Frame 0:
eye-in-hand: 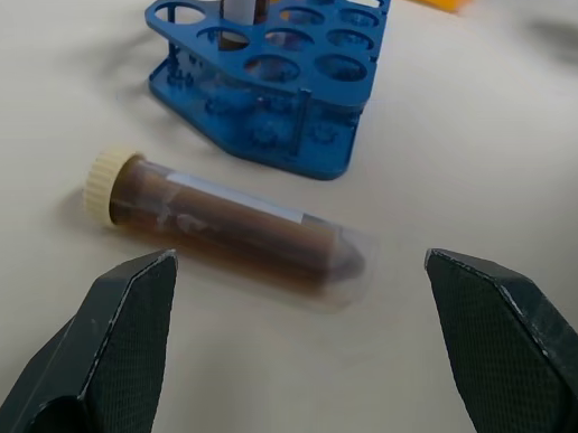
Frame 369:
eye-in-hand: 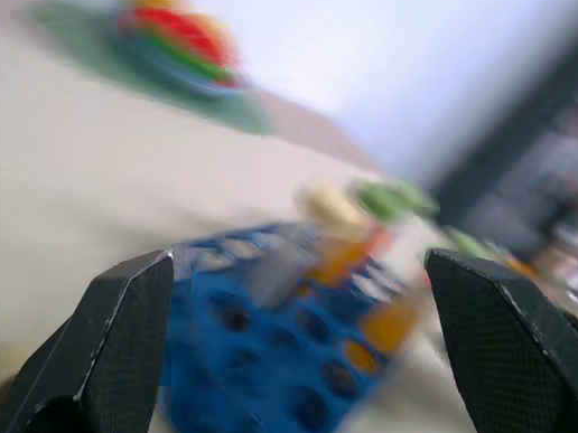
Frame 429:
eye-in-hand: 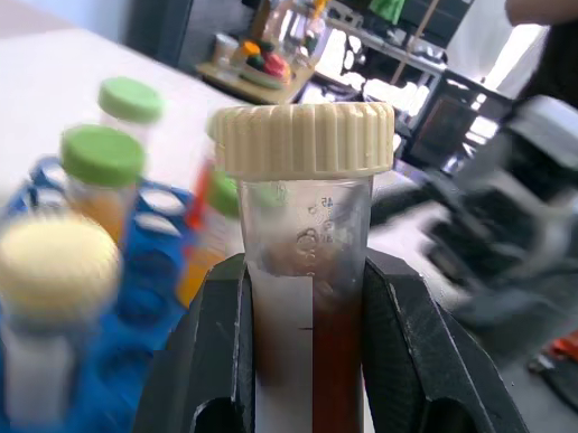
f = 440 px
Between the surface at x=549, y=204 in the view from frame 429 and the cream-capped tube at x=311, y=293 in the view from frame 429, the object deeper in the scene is the surface at x=549, y=204 in the view from frame 429.
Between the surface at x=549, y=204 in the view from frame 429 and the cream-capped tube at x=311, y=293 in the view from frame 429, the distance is 22 cm.
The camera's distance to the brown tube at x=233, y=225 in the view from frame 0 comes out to 17 cm.
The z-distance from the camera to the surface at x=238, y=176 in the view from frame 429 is 8 cm.
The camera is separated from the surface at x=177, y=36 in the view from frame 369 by 53 cm.
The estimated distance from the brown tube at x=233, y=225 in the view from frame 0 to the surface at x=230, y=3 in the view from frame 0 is 14 cm.
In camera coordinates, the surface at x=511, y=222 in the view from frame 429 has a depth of 26 cm.
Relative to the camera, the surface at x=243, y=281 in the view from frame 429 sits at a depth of 8 cm.
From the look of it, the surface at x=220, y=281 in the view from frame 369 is 26 cm from the camera.
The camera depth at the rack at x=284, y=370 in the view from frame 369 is 23 cm.
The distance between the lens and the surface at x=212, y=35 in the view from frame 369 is 61 cm.
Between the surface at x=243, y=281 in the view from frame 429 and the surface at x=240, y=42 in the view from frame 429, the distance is 134 cm.
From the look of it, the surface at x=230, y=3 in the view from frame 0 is 24 cm from the camera.
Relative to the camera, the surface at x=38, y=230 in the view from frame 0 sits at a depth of 18 cm.
